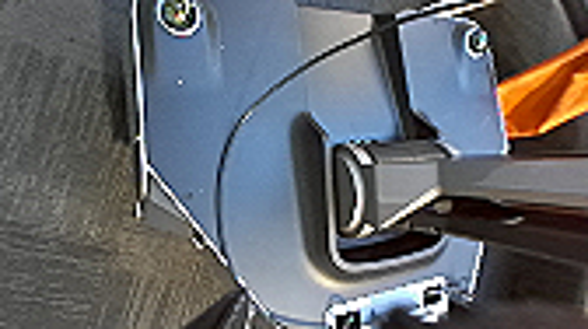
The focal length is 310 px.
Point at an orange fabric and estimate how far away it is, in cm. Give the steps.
Position in the image: (540, 96)
Endpoints: (538, 69), (565, 121)
Size in pixels = √((565 - 538)² + (121 - 69)²) = 59 px
True size ≈ 15.0 cm
Distance = focal length × true size / size in pixels = 310 × 15.0 / 59 = 78.8 cm
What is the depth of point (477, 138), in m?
0.59
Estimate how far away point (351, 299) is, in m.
0.46
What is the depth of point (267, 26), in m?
0.47
